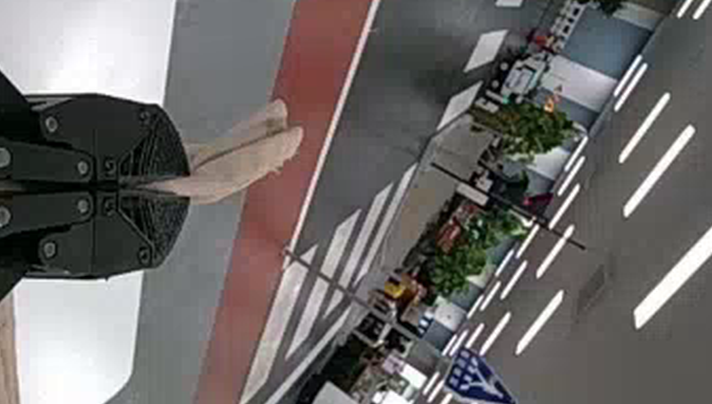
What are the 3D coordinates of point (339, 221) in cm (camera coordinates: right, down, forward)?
(-17.7, 19.3, 473.5)

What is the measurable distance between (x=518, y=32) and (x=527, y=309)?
17.041ft

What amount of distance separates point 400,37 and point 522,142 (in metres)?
5.715

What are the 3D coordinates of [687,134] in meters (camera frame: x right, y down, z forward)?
(3.800, -0.779, 5.284)

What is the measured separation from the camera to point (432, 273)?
10.728 m

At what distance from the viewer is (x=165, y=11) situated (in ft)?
1.626

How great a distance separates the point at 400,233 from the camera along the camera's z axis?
854.1 centimetres

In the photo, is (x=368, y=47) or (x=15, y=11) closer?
(x=15, y=11)

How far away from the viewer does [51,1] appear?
0.388 m

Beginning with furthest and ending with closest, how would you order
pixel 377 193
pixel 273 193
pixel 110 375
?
pixel 377 193 → pixel 273 193 → pixel 110 375

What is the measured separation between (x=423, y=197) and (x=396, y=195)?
2.349 m

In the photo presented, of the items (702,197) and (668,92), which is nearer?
(702,197)

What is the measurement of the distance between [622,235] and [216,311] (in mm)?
4811

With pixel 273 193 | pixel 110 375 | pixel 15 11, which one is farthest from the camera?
pixel 273 193

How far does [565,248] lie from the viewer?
27.029 ft

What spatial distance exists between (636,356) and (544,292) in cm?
434.8

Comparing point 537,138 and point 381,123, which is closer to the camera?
point 381,123

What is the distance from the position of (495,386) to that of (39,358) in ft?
10.373

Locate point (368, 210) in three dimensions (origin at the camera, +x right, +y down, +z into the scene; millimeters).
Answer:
(152, 99, 5642)

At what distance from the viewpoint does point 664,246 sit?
4.246 m

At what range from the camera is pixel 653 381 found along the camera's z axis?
3161 millimetres

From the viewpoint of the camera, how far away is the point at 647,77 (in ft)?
31.768

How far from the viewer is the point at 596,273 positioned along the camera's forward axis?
5.592 metres
